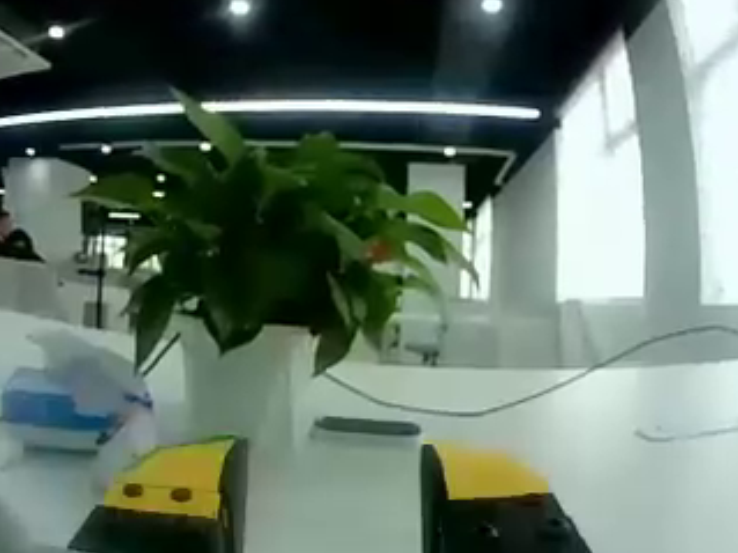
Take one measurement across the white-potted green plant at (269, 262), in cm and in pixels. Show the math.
Actual size ≈ 24.1 cm
Opposite edges: (161, 148), (350, 348)
Apparent size = √((350 − 161)² + (348 − 148)²) = 275 px
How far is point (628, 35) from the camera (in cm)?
268.3
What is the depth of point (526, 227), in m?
5.21
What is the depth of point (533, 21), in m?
3.04
